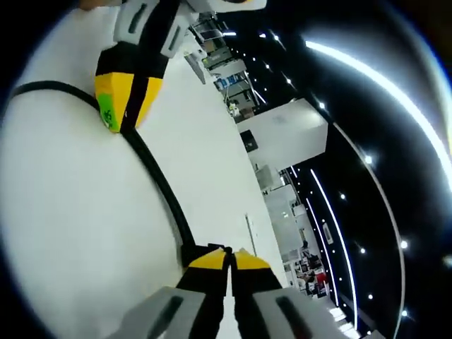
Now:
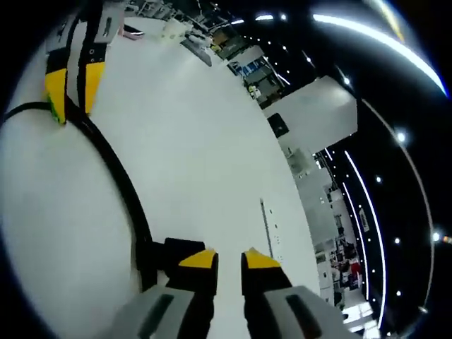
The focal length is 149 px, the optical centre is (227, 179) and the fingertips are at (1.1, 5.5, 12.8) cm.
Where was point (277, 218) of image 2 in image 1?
[257, 229]
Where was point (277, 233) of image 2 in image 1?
[258, 242]
